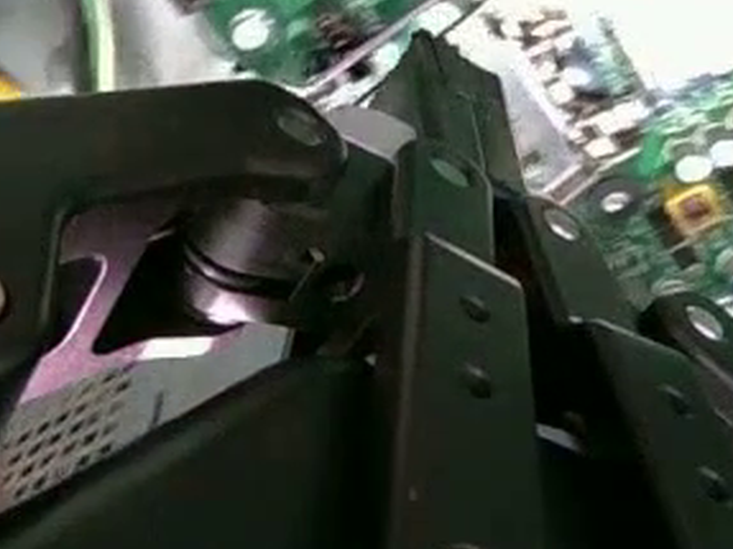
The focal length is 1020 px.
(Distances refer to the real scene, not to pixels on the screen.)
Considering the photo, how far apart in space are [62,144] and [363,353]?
34 millimetres

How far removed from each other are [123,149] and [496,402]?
0.042 m

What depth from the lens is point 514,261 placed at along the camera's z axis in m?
0.124

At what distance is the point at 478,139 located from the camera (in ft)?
0.467

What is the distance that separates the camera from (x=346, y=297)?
11.0cm

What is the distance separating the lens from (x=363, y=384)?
0.293ft

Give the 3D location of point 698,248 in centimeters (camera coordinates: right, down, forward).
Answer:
(7.6, -0.6, 23.3)

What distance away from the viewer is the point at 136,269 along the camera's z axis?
4.48 inches

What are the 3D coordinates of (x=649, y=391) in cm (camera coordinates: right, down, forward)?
(2.7, 1.1, 9.8)

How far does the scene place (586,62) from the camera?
0.201 m

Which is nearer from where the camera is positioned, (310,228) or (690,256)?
(310,228)

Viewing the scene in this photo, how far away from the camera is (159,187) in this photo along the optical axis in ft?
0.315

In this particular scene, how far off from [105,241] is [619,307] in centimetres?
6.0

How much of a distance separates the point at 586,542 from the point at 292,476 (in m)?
0.026

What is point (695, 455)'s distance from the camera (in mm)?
92

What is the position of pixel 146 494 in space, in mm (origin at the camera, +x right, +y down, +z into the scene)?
(-15, 15, 70)

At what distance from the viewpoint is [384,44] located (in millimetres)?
200

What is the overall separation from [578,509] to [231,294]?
0.046m

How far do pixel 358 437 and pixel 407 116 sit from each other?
0.234ft
